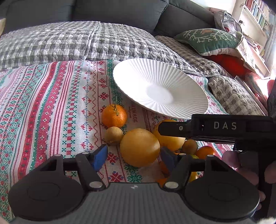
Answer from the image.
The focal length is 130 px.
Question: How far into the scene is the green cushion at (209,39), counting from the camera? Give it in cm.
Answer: 43 centimeters

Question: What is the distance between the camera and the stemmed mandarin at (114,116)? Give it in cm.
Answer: 18 centimeters

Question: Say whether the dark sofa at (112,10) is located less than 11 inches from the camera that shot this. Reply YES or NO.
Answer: NO

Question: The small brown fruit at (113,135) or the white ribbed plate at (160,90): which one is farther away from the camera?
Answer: The white ribbed plate

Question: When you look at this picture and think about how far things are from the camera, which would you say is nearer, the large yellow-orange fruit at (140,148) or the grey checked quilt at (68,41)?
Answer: The large yellow-orange fruit

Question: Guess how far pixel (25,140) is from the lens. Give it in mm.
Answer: 135 millimeters

